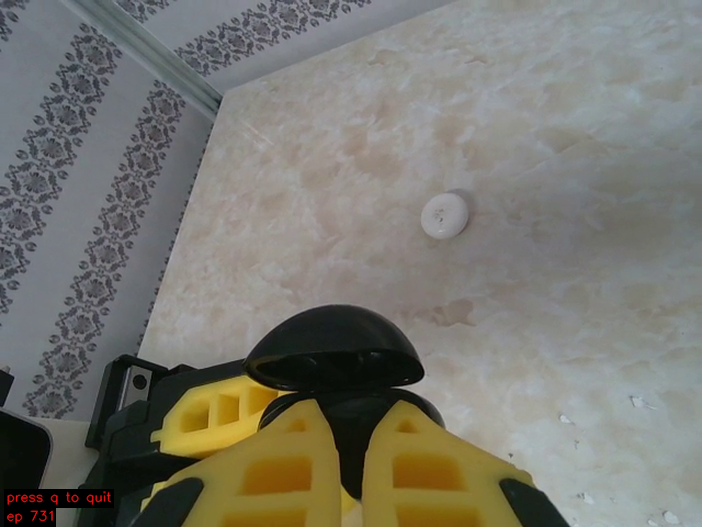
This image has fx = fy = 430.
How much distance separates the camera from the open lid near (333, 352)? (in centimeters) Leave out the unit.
9.9

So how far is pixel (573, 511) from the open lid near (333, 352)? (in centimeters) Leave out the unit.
30.9

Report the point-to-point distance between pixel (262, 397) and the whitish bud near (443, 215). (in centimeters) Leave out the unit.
33.9

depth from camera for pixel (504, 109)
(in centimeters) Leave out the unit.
46.5

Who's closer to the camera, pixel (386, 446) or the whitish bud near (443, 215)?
pixel (386, 446)

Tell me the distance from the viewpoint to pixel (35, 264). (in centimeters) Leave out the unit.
63.1

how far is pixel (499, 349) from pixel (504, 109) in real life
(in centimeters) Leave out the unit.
26.1

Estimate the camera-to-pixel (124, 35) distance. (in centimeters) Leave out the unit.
73.1

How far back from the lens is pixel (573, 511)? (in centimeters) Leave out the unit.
30.8

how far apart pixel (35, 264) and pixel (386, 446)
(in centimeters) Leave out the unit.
73.2

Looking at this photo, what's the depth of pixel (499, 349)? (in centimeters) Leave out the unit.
37.8

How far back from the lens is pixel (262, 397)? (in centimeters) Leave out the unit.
13.3

